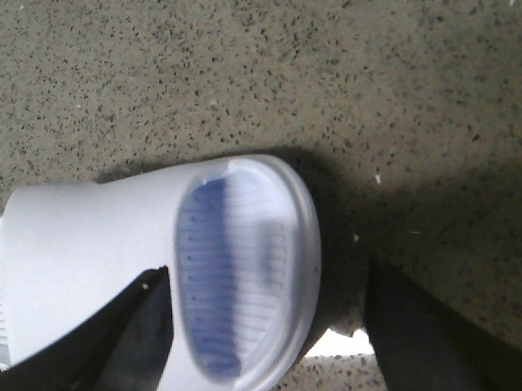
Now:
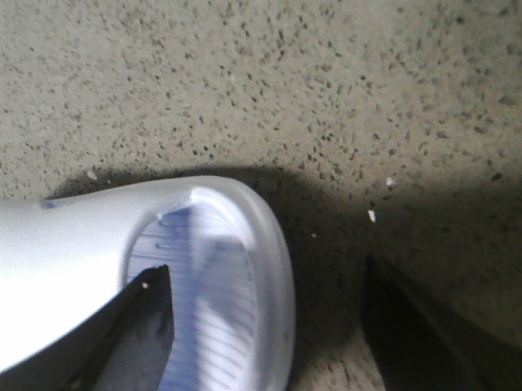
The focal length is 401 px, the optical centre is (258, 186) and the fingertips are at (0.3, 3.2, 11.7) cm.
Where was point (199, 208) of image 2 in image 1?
[236, 176]
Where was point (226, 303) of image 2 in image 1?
[260, 256]
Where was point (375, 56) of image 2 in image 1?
[375, 50]
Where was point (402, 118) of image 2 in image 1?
[399, 97]
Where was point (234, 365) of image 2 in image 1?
[266, 307]
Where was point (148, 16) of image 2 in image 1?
[177, 28]
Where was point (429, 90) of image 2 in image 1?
[419, 74]
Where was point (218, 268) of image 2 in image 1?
[255, 227]
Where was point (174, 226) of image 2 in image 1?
[208, 199]
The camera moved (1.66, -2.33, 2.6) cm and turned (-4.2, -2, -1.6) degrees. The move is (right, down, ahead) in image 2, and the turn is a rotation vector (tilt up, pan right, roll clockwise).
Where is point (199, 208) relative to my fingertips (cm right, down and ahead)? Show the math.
Same point in image 1: (236, 176)
Lens distortion: small
Corrected for the turn = (236, 176) rotated by (4.2, 2, 1.6) degrees = (251, 146)
Disparity in y = 146 - 208 = -62 px
Pixels from centre = 146 - 186 = -40 px
Depth = (focal length × move down - pixels from centre × move ahead) / disparity = (401 × (-2.33) - (-40) × 2.6) / (-62) = (-934.33 - (-104)) / (-62) = -830.33 / (-62) = 13.4 cm
Right of the camera = (x - centre x) × depth / focal length = (199 - 258) × 13.4 / 401 = -2.0 cm
Down from the camera = (y - centre y) × depth / focal length = (208 - 186) × 13.4 / 401 = 0.7 cm
Offset = (right, down, depth) - fingertips = (-2.0, 0.7, 13.4) - (0.3, 3.2, 11.7) = (-2.3, -2.5, 1.7) cm
Between the fingers? no
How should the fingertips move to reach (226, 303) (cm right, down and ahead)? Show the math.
Same point in image 1: (260, 256)
Lens distortion: small
Corrected for the turn = (260, 256) rotated by (4.2, 2, 1.6) degrees = (272, 226)
Disparity in y = 226 - 303 = -77 px
Pixels from centre = 226 - 186 = 40 px
Depth = (focal length × move down - pixels from centre × move ahead) / disparity = (401 × (-2.33) - 40 × 2.6) / (-77) = (-934.33 - 104) / (-77) = -1038.33 / (-77) = 13.5 cm
Right of the camera = (x - centre x) × depth / focal length = (226 - 258) × 13.5 / 401 = -1.1 cm
Down from the camera = (y - centre y) × depth / focal length = (303 - 186) × 13.5 / 401 = 3.9 cm
Offset = (right, down, depth) - fingertips = (-1.1, 3.9, 13.5) - (0.3, 3.2, 11.7) = (-1.4, 0.7, 1.8) cm
Between the fingers? maybe
